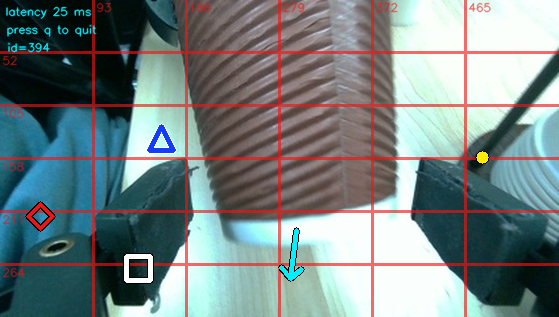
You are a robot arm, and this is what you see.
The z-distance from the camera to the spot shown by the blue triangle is twenty-five centimetres.
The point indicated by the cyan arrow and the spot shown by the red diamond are fifteen centimetres apart.
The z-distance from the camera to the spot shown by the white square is seven centimetres.
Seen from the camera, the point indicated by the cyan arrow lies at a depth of eighteen centimetres.
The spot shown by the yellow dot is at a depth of eighteen centimetres.
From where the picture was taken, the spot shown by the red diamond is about sixteen centimetres away.
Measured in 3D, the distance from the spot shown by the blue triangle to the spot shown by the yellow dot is twenty-four centimetres.
